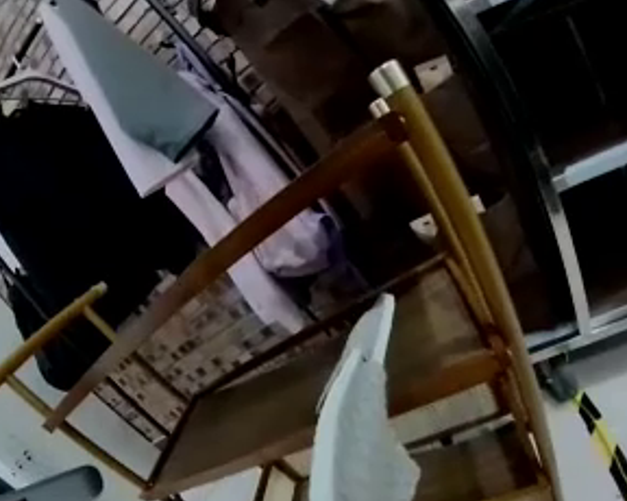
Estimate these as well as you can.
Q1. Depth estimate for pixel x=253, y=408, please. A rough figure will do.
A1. approximately 20 inches

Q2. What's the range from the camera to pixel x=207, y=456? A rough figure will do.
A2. approximately 18 inches

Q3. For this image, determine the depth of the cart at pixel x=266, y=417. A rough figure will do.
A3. approximately 18 inches

